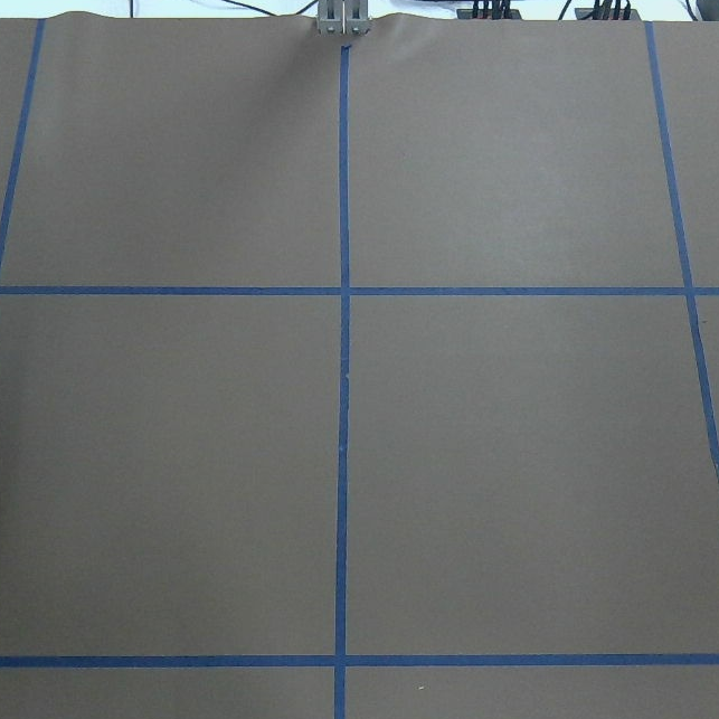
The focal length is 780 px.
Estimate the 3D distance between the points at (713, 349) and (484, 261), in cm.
27.9
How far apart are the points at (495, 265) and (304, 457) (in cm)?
32.1
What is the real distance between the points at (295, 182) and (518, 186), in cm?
27.3
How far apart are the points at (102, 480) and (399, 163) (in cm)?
51.8
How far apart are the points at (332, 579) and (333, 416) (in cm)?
17.5
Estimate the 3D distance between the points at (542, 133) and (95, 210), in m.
0.563
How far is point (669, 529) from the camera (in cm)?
80.6
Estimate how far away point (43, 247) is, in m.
0.916
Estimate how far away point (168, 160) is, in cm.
96.6
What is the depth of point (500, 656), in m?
0.762
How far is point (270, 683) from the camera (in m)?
0.751
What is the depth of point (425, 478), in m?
0.824
